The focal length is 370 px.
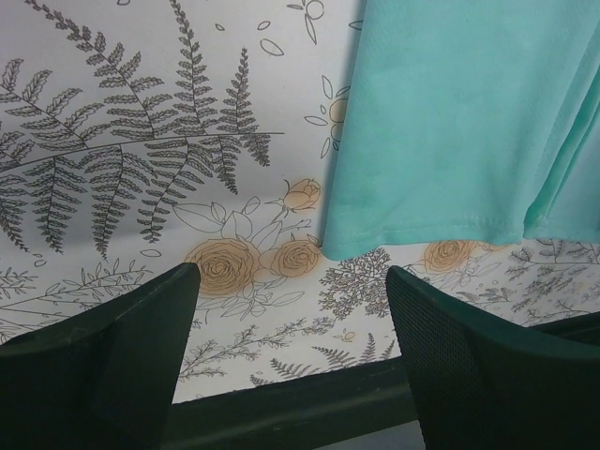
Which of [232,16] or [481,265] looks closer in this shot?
[232,16]

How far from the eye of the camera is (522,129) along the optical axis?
0.602 ft

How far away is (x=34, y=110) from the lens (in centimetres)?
12.7

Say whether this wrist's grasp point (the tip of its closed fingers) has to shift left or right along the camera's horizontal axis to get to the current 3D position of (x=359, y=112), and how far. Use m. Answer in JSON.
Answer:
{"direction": "right", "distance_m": 0.029}

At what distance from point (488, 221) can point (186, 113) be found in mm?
170

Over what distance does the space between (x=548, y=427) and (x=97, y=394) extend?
8.2cm

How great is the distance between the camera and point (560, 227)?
236 mm

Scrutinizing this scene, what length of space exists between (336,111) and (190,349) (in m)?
0.159

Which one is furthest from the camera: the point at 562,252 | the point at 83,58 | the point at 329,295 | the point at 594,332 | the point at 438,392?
the point at 594,332

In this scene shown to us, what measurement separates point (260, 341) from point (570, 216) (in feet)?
0.707

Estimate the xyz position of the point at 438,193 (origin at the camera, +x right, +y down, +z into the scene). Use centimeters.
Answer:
(7.8, -1.9, 19.5)

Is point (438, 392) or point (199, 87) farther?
point (199, 87)

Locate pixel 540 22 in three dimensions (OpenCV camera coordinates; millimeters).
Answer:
(108, -90, 158)

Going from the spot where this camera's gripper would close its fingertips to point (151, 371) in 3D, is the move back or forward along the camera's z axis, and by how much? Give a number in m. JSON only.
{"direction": "back", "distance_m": 0.047}

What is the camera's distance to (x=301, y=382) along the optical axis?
276 mm

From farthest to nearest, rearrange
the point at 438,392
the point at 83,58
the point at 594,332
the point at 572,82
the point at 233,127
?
the point at 594,332 > the point at 572,82 > the point at 233,127 > the point at 83,58 > the point at 438,392

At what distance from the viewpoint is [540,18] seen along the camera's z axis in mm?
157

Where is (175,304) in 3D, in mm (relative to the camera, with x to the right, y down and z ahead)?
(-39, 25, 123)

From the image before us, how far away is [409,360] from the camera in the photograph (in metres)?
0.118

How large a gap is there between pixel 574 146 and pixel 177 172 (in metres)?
0.202

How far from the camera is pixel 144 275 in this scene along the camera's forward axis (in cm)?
18.0

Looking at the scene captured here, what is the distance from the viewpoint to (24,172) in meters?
0.137

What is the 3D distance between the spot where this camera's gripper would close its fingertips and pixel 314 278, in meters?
0.069

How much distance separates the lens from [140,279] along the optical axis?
18.1 cm

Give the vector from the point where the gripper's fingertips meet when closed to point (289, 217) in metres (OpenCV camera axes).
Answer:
(0.000, -0.023, 0.036)
